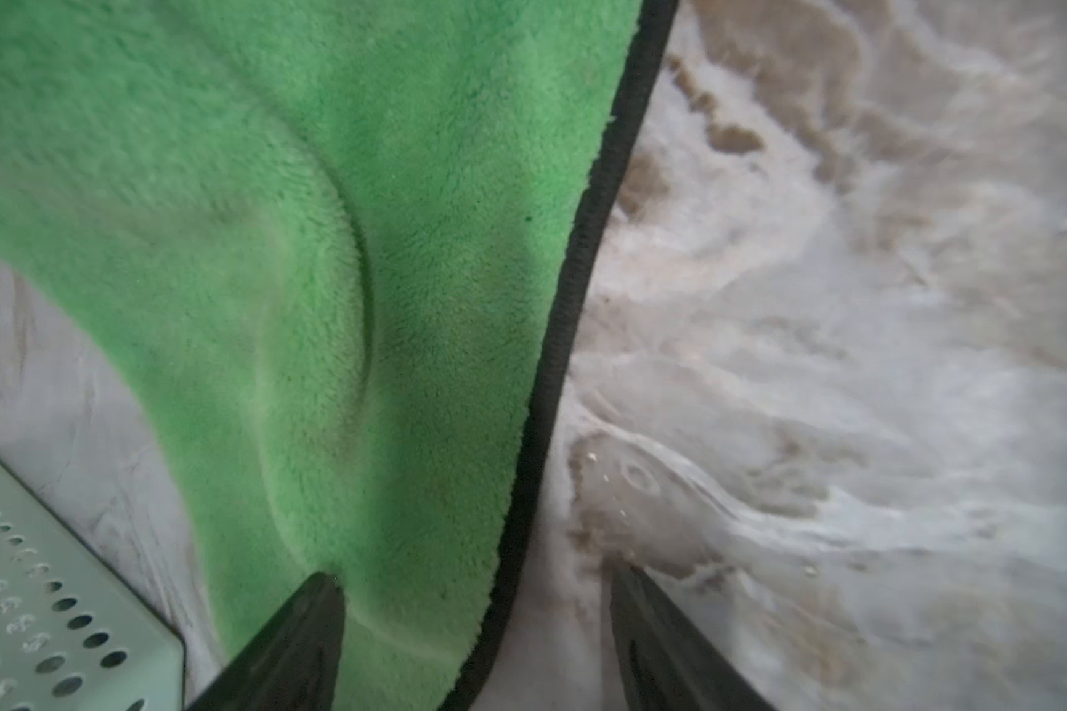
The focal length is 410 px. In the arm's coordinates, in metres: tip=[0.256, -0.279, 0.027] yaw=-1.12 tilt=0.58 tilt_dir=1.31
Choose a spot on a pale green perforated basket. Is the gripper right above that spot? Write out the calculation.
Pale green perforated basket: at (23, 629)
Spot straight below the gripper: (495, 567)
Gap right in the image ≈ -0.212 m
Gap up in the image ≈ -0.068 m
Image right, in the arm's axes = (cos(yaw), sin(yaw)) = (cos(-1.12), sin(-1.12)) = (0.436, -0.900)
Image up, in the arm's axes = (-sin(yaw), cos(yaw)) = (0.900, 0.436)
Move = gap right × image right + gap up × image up = -0.212 × (0.436, -0.900) + (-0.068) × (0.900, 0.436) = (-0.154, 0.161) m
Goal = tip + move = (0.256, -0.279) + (-0.154, 0.161) = (0.102, -0.118) m
Distance to move = √((-0.154)² + 0.161²) = 0.223 m
Lined up (within 0.02 m)? 0.223 ≥ 0.02, so no
